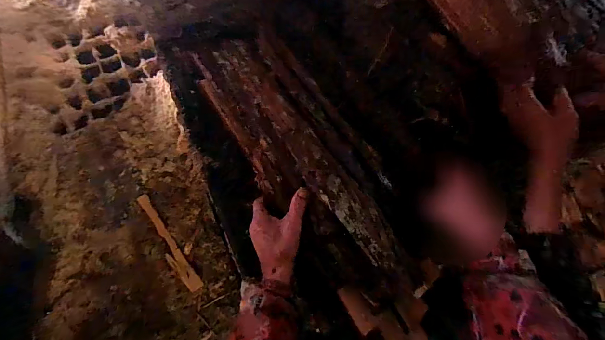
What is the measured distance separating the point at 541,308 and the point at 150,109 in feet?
4.81

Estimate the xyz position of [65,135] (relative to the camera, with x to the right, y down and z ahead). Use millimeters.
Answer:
(-1054, -153, 1364)

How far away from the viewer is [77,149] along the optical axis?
1356mm

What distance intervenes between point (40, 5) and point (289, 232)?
1861 mm

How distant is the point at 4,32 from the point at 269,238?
170.6 cm

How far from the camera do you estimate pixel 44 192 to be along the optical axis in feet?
4.18

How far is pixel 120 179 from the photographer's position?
1.35 m

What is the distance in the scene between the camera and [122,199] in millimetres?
1328

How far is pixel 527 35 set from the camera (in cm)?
52.8

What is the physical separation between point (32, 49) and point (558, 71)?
1.96m

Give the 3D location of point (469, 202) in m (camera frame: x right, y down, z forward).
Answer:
(0.252, 0.048, 0.462)

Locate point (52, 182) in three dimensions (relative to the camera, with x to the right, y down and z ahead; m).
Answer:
(-1.055, 0.054, 1.294)

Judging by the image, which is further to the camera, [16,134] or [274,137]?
[16,134]

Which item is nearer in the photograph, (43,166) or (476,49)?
(476,49)

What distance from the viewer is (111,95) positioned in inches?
56.66

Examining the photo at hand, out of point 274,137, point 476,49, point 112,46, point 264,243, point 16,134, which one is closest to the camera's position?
point 264,243

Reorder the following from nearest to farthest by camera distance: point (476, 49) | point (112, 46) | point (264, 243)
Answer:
point (264, 243) < point (476, 49) < point (112, 46)

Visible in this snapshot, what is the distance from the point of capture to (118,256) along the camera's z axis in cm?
128.1

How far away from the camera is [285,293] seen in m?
0.41

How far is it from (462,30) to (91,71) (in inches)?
65.99

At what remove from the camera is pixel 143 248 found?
50.29 inches

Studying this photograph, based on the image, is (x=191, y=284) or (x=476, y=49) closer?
(x=476, y=49)

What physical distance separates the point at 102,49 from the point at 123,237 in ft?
3.38
